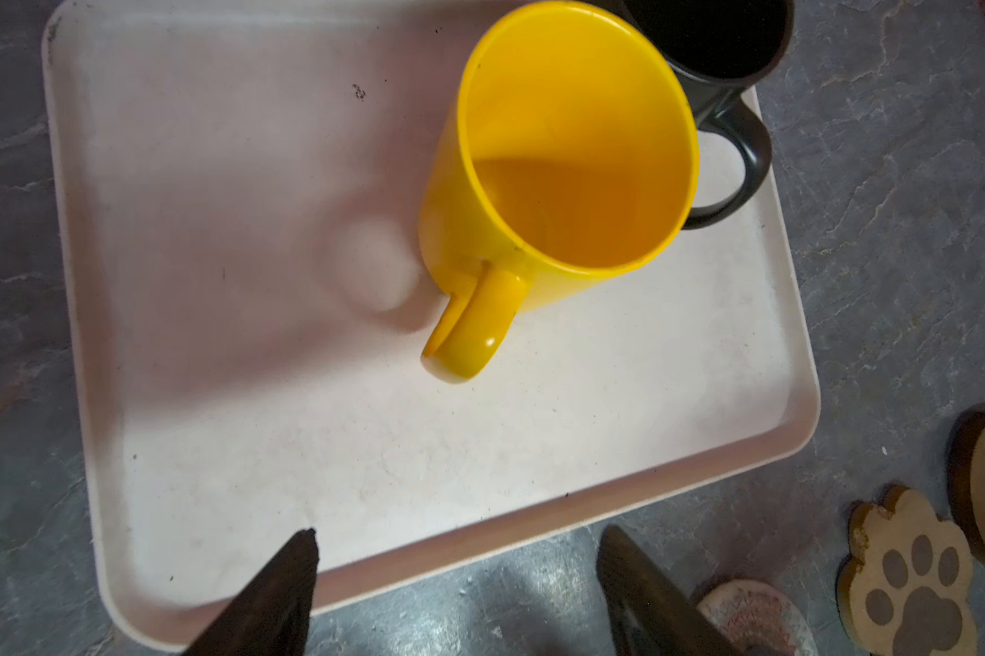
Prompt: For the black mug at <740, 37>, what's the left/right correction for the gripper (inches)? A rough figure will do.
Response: Probably 5 inches right.

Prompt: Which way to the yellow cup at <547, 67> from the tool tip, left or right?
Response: That's right.

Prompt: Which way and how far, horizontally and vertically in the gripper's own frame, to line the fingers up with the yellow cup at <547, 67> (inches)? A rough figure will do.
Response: It's 1 inch right and 4 inches up in the gripper's frame.

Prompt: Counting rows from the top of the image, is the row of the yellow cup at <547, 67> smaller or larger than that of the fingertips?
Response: The row number is smaller for the yellow cup at <547, 67>.

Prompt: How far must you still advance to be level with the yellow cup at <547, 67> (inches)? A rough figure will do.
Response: It's 4 inches.

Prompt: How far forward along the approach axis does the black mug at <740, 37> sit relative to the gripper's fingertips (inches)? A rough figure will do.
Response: Something like 5 inches.

